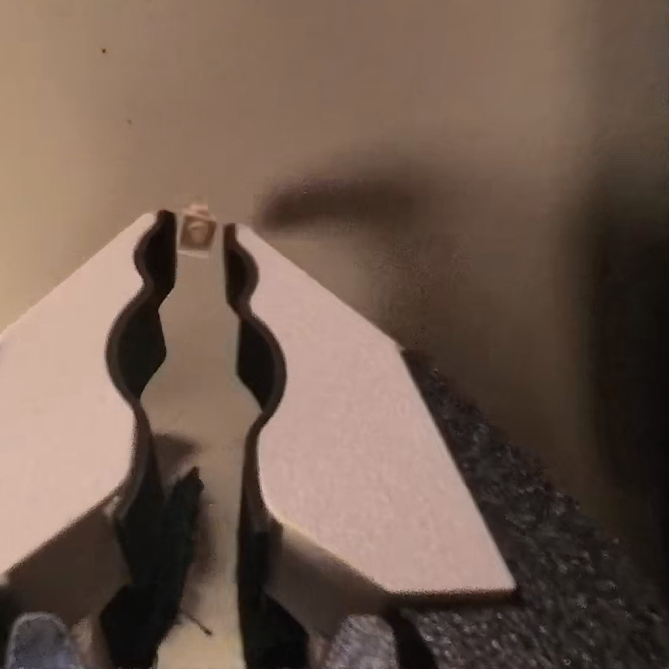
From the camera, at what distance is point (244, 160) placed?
0.17 meters

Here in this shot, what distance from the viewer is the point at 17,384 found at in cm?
8.1

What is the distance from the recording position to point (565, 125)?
0.18 metres

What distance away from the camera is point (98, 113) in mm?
161

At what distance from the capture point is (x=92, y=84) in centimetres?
16.1

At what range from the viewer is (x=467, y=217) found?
0.574 feet

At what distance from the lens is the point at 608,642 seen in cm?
6.9
